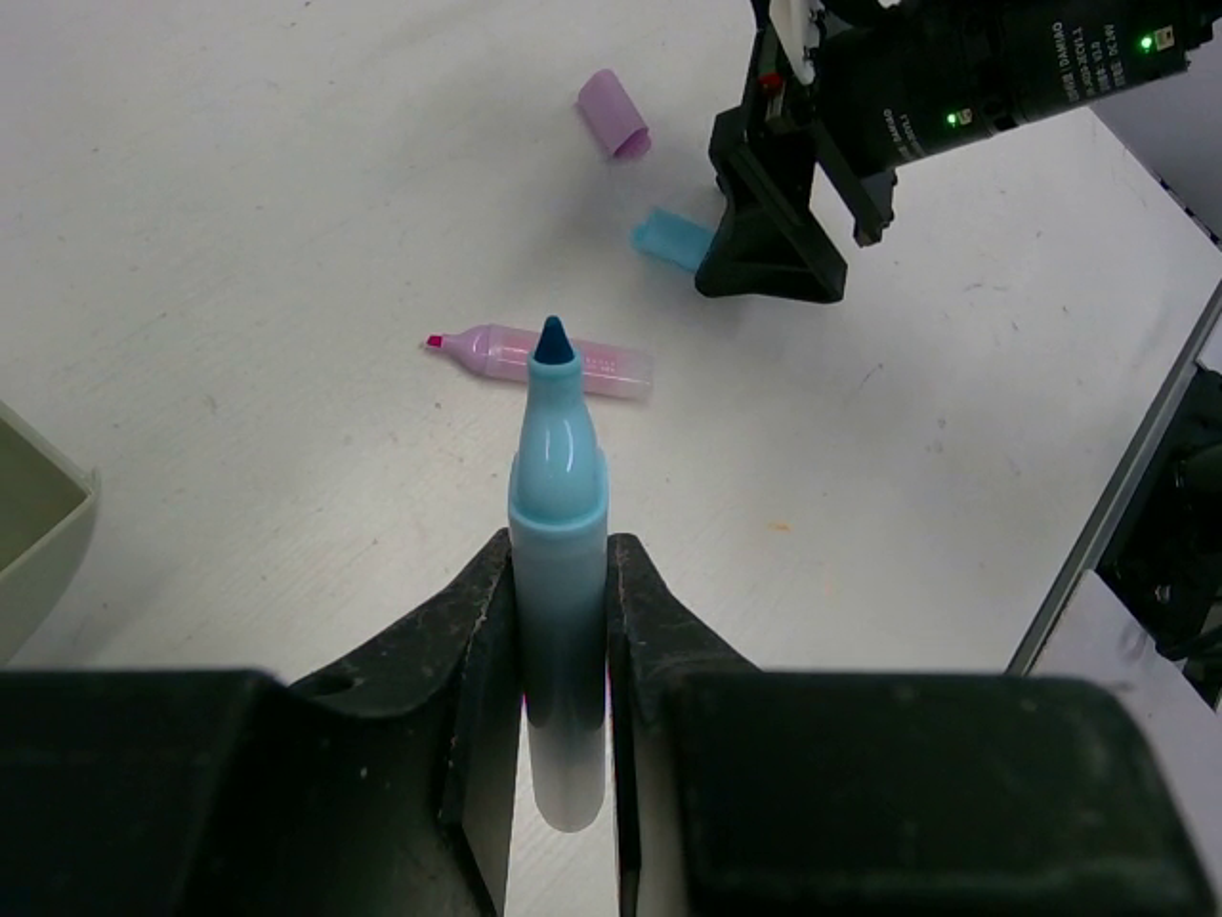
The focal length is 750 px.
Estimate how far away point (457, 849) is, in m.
0.065
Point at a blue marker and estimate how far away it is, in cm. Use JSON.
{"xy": [558, 482], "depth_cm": 9.8}
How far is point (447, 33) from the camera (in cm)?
38.1
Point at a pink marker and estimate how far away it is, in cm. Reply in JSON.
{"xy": [493, 352], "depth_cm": 32.7}
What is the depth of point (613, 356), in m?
0.341
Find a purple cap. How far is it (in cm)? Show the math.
Location: (604, 104)
Edge pixels: (590, 81), (637, 157)
Span in the image = √((637 - 590)² + (157 - 81)²) = 89 px
Actual span ≈ 4.5 cm
Depth = focal length · actual span / span in the image = 750 · 4.5 / 89 = 37.9 cm
